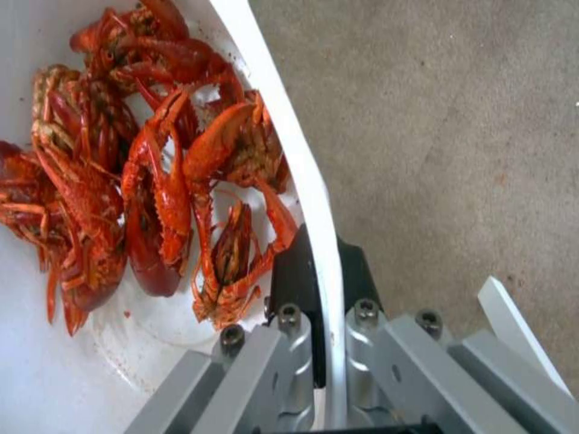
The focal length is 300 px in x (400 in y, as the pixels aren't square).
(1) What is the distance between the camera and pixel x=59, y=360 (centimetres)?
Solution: 20.0
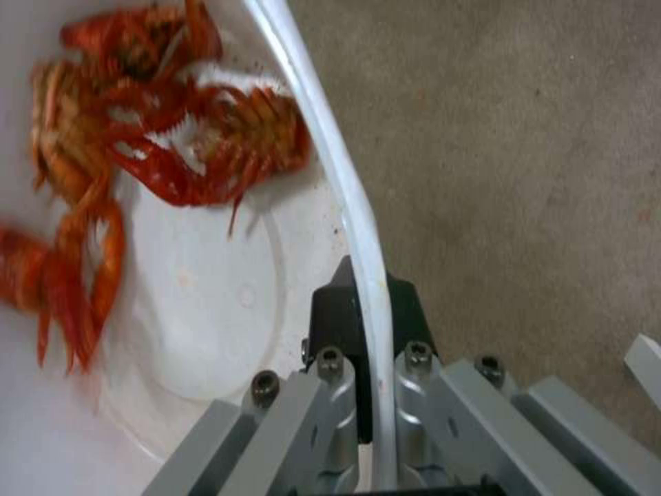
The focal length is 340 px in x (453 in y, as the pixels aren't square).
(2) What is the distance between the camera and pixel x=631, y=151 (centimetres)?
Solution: 57.0
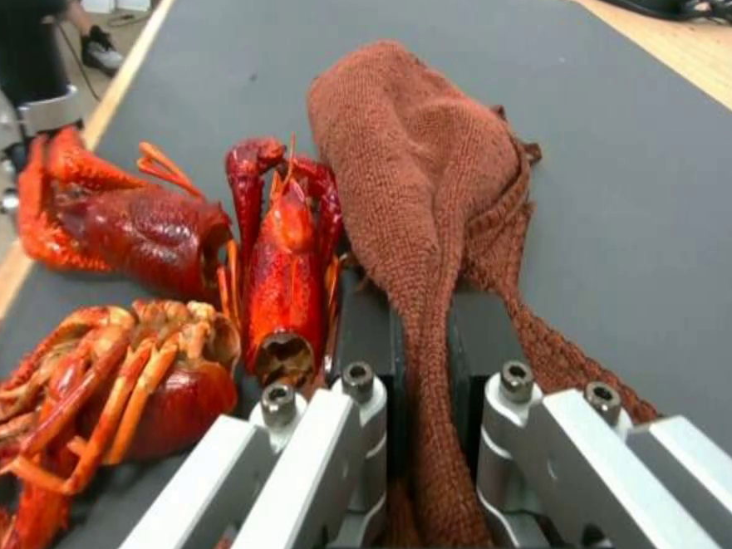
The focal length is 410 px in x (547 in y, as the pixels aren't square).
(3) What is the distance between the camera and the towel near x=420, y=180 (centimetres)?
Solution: 12.7
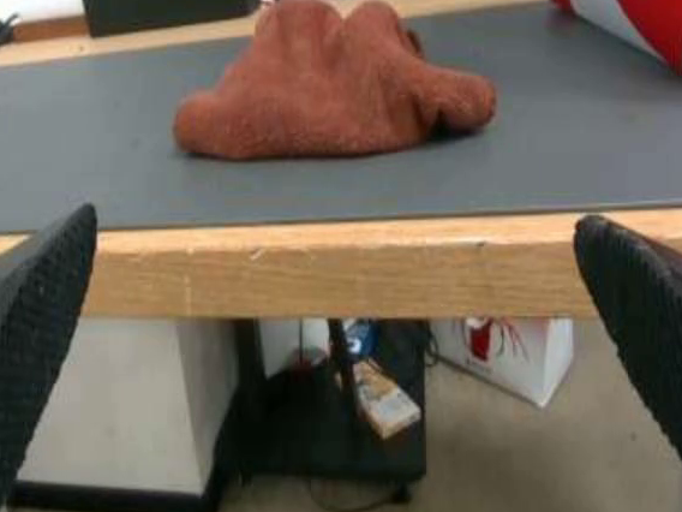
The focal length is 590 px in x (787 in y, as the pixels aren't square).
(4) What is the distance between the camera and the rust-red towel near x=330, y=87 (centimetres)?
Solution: 28.6
